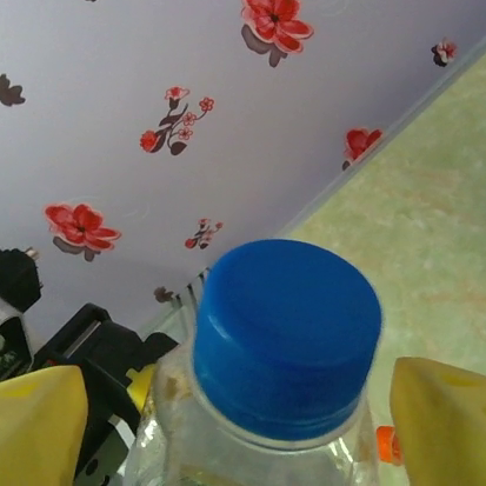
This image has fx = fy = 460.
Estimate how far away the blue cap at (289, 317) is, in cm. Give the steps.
True size ≈ 3.2 cm
Endpoints: (261, 434), (308, 244)
Apparent size = √((308 − 261)² + (434 − 244)²) = 196 px
Depth = focal length × true size / apparent size = 460 × 3.2 / 196 = 7.5 cm
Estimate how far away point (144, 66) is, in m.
0.580
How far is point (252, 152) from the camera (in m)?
0.686
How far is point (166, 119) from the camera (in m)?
0.625
